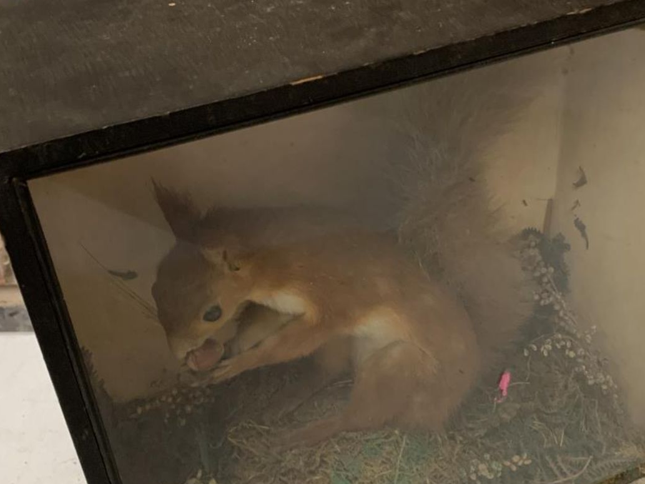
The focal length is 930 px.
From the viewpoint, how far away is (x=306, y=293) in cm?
52

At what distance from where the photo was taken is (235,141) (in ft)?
1.44

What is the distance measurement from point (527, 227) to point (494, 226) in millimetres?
27

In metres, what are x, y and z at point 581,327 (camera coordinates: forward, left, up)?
(0.64, -0.18, -0.06)

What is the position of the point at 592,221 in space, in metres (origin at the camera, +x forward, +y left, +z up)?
(0.60, -0.18, 0.01)

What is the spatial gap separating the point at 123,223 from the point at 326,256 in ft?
0.40

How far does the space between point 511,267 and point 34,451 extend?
43 centimetres

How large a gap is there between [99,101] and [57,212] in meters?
0.05

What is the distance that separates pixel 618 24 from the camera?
47cm

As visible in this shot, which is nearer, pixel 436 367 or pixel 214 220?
pixel 214 220

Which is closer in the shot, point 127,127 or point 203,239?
point 127,127

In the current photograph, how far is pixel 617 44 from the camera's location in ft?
1.70

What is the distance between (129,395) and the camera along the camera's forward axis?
477 millimetres

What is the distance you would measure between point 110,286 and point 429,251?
7.4 inches

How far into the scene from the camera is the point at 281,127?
0.44 metres

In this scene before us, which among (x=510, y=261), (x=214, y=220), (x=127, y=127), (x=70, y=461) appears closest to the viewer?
(x=127, y=127)

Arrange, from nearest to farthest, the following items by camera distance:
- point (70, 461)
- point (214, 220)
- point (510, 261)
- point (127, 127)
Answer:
point (127, 127) < point (214, 220) < point (510, 261) < point (70, 461)

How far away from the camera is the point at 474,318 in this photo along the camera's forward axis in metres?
0.58

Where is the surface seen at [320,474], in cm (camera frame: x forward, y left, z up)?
(58, 0, -15)

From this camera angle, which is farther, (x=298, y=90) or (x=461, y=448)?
(x=461, y=448)

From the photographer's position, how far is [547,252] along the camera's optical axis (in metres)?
0.59

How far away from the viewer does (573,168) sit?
577 mm

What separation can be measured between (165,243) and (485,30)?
7.2 inches
